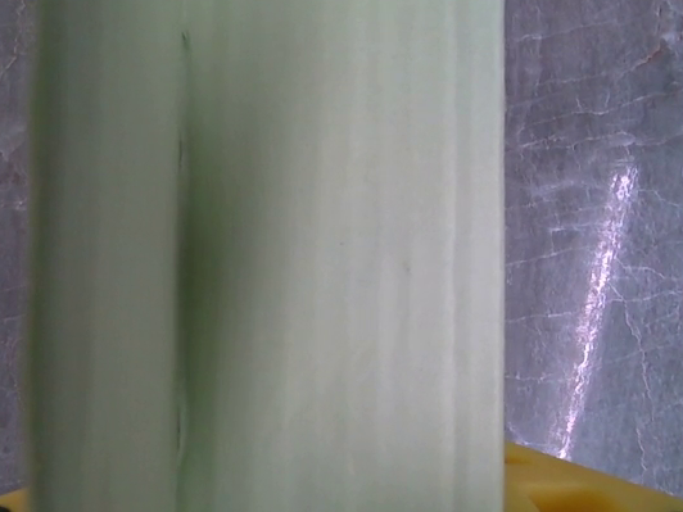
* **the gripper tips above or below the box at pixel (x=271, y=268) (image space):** below
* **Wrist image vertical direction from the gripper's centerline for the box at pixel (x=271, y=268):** up
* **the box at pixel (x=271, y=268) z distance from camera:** 5.5 cm
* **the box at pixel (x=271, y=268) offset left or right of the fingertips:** left 0.7 cm
